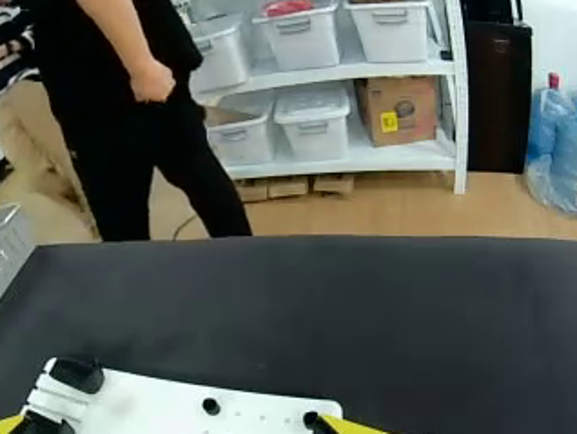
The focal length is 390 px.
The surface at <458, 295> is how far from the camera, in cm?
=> 31.8 centimeters
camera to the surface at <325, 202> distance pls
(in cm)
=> 172.3 centimeters
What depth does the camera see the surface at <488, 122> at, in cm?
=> 150.6 centimeters
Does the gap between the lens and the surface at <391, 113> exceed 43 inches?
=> Yes
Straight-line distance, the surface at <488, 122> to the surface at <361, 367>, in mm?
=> 1590 millimeters
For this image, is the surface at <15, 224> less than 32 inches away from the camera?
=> Yes
